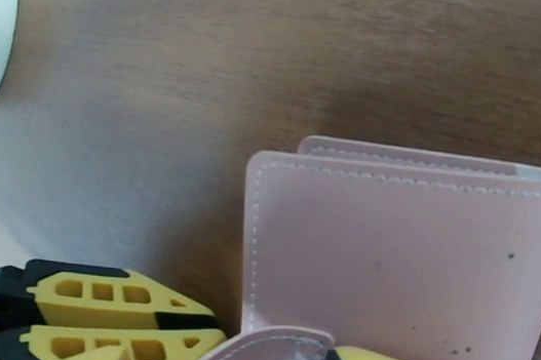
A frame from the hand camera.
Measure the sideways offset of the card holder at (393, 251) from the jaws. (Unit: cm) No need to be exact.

3 centimeters right or so.

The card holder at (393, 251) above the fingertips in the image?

Yes.

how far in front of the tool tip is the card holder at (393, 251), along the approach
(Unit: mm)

That'd be 13 millimeters.

